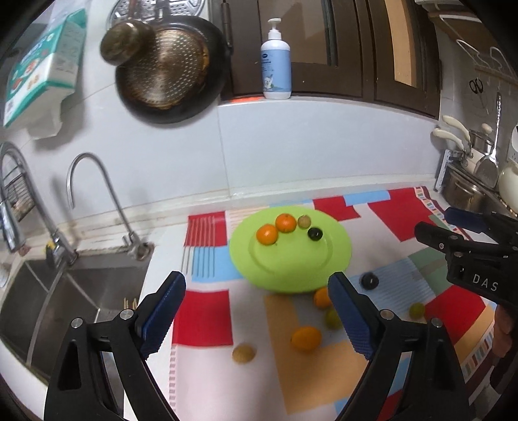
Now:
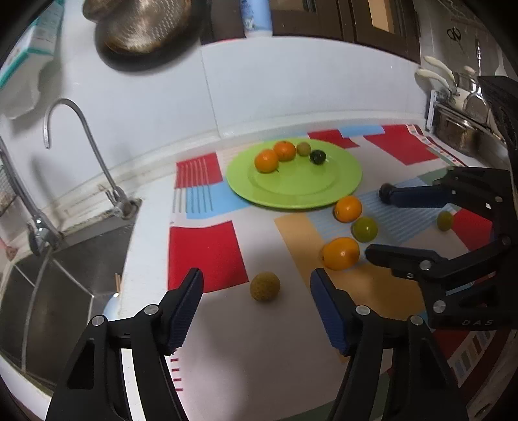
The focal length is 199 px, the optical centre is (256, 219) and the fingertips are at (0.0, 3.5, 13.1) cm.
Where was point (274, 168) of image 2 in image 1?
[273, 241]
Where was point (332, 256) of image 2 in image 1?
[297, 341]
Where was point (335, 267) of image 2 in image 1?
[299, 350]
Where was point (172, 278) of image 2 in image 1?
[175, 333]
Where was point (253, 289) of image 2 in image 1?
[234, 356]
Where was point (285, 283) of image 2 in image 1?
[259, 355]
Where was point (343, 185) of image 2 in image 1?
[331, 267]
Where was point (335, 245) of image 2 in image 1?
[302, 332]
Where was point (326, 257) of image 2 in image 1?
[293, 342]
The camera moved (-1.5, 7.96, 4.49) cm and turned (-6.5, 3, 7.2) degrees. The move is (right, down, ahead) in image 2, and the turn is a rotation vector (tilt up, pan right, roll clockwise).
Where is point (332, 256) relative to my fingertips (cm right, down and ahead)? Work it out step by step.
Match in image 1: (297, 341)
Lens distortion: too large to triangulate
Estimated depth ≈ 16.9 cm
Right of the camera ≈ 6.8 cm
Down from the camera ≈ 3.3 cm
Offset = (right, down, depth) - fingertips = (6.8, 3.3, 16.9) - (0.0, 3.5, 13.1) = (6.8, -0.2, 3.8) cm
Is that point where the fingertips would close? no
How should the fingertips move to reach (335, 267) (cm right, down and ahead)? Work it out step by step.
Match in image 1: (299, 350)
Lens distortion: too large to triangulate
Estimated depth ≈ 17.0 cm
Right of the camera ≈ 7.3 cm
Down from the camera ≈ 4.5 cm
Offset = (right, down, depth) - fingertips = (7.3, 4.5, 17.0) - (0.0, 3.5, 13.1) = (7.3, 1.0, 3.9) cm
Is that point where the fingertips would close? no
